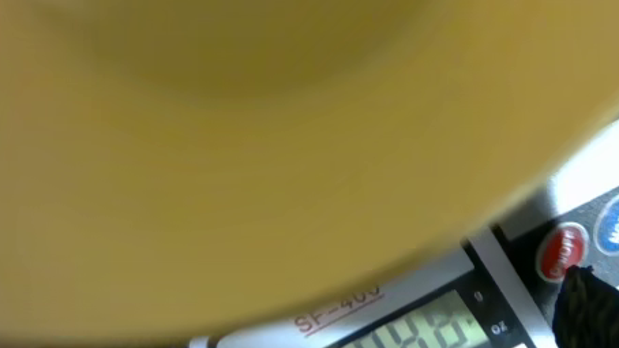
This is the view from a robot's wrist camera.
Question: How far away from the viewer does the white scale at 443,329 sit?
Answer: 10.4 centimetres

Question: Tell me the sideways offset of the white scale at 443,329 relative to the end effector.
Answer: Right: 1.7 centimetres

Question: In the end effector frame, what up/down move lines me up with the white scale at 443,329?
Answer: Down: 1.3 centimetres

